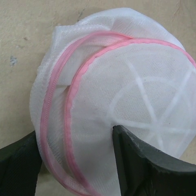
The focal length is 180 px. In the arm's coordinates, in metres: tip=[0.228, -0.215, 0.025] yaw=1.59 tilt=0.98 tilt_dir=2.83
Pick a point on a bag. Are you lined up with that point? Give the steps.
Bag: pixel (143, 94)
Spot straight below the gripper: (81, 129)
Offset right in the picture ~ 0.047 m
Offset up in the picture ~ 0.029 m
Picture right, in the arm's axes = (cos(yaw), sin(yaw)) = (cos(1.59), sin(1.59)) = (-0.019, 1.000)
Picture up, in the arm's axes = (-sin(yaw), cos(yaw)) = (-1.000, -0.019)
Move = offset right * picture right + offset up * picture up = 0.047 * (-0.019, 1.000) + 0.029 * (-1.000, -0.019) = (-0.030, 0.046) m
Goal = tip + move = (0.228, -0.215) + (-0.030, 0.046) = (0.198, -0.169) m
Length of the move = sqrt((-0.030)**2 + 0.046**2) = 0.055 m
Lined up (within 0.02 m)? 0.055 >= 0.02, so no
